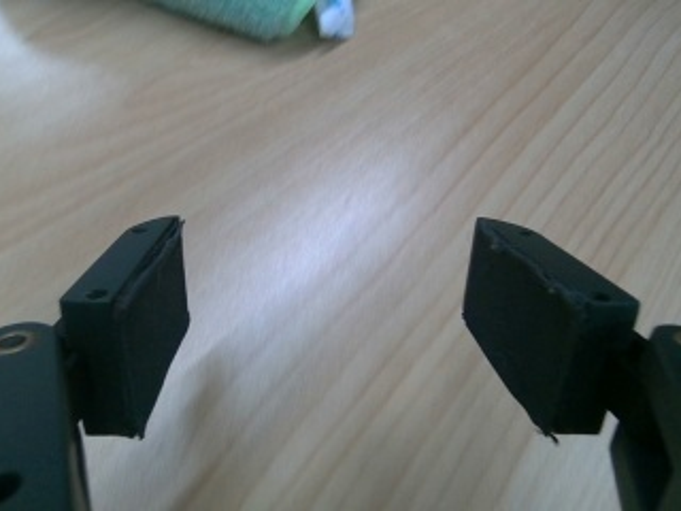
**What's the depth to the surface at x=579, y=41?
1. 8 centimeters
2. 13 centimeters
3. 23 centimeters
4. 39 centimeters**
3. 23 centimeters

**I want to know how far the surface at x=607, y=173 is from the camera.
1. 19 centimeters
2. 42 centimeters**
1. 19 centimeters

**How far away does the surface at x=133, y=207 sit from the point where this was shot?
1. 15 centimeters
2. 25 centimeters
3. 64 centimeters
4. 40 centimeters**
1. 15 centimeters

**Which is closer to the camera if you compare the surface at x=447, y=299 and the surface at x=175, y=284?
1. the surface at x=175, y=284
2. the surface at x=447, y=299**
1. the surface at x=175, y=284

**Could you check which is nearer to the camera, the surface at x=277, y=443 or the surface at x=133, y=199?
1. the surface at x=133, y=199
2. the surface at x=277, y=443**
2. the surface at x=277, y=443

